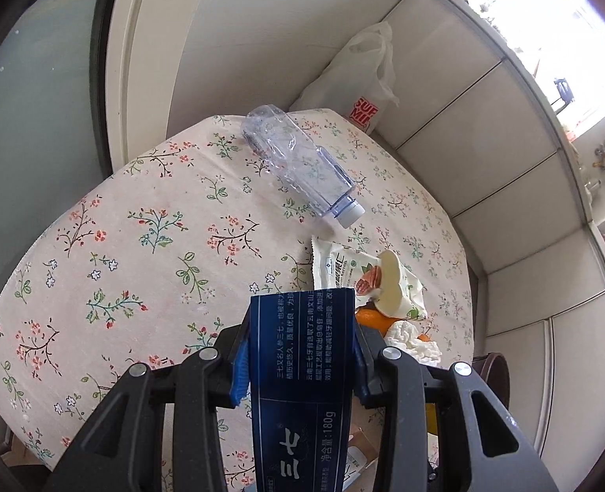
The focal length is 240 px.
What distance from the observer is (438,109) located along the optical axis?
69.1 cm

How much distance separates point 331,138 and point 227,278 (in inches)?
11.60

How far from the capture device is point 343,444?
71 mm

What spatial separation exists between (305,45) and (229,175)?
19.74 inches

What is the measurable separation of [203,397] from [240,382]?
0.059 ft

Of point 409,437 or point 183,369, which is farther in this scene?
point 183,369

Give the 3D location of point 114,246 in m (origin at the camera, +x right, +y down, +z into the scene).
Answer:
(-0.158, 0.000, 0.159)

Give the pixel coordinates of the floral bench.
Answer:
[128,232]

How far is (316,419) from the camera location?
0.250 feet

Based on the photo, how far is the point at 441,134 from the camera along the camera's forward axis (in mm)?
755

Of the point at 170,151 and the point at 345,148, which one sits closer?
the point at 170,151

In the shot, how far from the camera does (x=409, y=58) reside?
611mm

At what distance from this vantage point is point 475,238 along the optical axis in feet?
3.08

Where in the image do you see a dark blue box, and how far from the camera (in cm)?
(302, 381), 8.2 cm

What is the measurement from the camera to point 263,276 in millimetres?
221

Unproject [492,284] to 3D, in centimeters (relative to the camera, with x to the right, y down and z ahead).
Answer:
(95.8, 19.0, 93.2)

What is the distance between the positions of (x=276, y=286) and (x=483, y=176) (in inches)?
38.46

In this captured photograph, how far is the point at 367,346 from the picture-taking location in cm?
8.2

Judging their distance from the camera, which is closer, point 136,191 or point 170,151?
point 136,191
